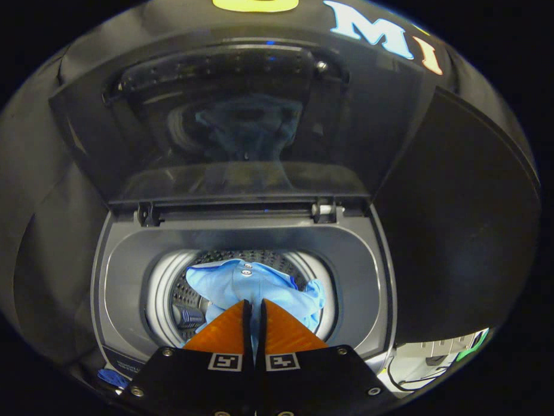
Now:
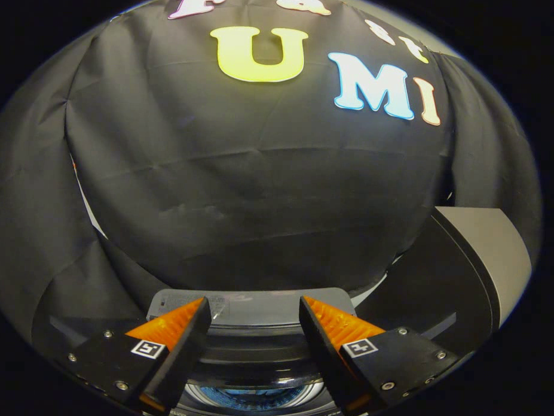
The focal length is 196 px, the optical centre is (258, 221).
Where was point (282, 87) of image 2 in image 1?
[276, 16]
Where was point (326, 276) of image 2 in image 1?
hidden
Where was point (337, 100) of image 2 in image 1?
[333, 30]
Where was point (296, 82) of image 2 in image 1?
[290, 14]
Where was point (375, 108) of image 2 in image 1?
[372, 42]
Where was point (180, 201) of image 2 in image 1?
hidden
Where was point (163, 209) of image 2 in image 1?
hidden
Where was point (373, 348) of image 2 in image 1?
on the gripper
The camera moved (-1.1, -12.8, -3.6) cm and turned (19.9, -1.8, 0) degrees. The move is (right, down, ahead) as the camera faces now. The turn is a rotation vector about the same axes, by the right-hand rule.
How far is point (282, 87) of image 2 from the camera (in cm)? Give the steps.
Same point in image 1: (276, 16)
Lens distortion: too large to triangulate
Estimated depth ≈ 48.7 cm
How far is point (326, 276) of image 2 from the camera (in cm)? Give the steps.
Same point in image 1: hidden, so can't triangulate
Estimated depth ≈ 94.3 cm
